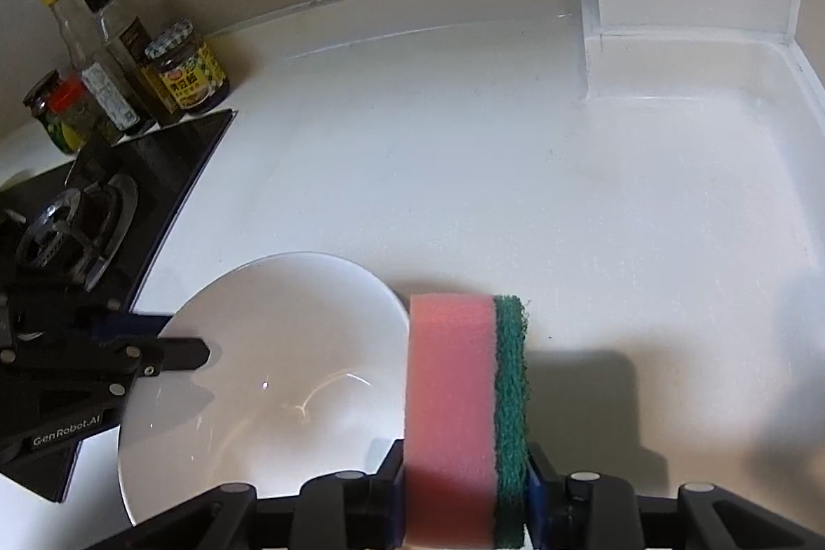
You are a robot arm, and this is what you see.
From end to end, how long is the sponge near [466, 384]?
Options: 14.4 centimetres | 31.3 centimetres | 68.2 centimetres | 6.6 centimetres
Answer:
6.6 centimetres
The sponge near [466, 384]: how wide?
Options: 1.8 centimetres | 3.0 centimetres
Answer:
3.0 centimetres
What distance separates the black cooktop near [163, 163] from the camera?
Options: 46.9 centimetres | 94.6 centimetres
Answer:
46.9 centimetres
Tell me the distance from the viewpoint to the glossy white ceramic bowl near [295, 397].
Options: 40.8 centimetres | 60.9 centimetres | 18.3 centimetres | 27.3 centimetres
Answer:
27.3 centimetres
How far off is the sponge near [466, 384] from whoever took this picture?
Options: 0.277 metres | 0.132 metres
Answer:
0.132 metres
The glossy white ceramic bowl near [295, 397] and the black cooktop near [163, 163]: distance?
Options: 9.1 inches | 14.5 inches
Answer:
14.5 inches
